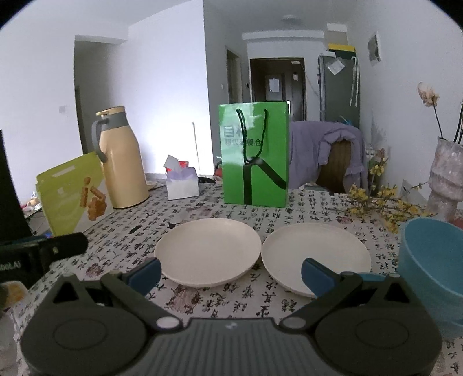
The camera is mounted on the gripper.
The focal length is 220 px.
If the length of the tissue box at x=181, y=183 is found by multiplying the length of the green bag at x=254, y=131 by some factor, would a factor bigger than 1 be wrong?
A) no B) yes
B)
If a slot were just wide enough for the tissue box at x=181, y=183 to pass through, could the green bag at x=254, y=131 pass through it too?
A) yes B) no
B)
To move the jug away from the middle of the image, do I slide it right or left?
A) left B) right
A)
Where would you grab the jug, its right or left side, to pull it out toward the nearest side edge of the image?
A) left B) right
A)
